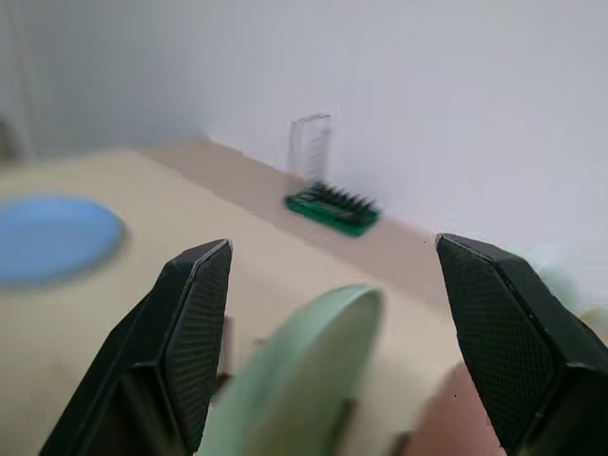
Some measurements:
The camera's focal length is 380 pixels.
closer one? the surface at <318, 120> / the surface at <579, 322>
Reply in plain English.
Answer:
Of the two, the surface at <318, 120> and the surface at <579, 322>, the one nearest the camera is the surface at <579, 322>.
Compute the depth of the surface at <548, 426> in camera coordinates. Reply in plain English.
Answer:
The z-distance from the camera to the surface at <548, 426> is 60mm.
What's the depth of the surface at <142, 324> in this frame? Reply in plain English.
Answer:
Along the camera's viewing axis, the surface at <142, 324> is 62mm out.
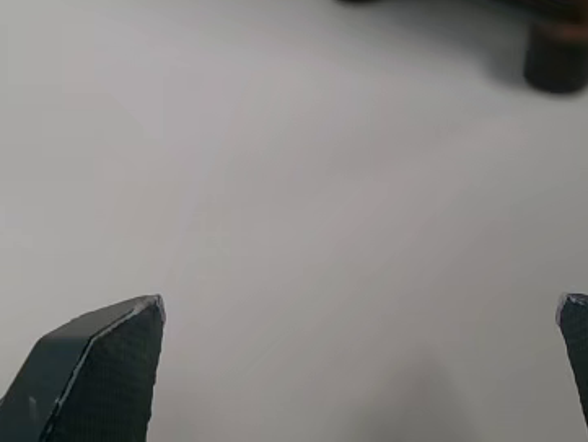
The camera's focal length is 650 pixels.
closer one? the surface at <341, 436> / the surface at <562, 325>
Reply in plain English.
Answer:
Of the two, the surface at <341, 436> and the surface at <562, 325>, the one nearest the camera is the surface at <562, 325>.
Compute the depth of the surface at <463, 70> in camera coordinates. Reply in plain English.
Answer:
The z-distance from the camera to the surface at <463, 70> is 228mm.
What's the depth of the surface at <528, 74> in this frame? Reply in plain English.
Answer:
Along the camera's viewing axis, the surface at <528, 74> is 215mm out.
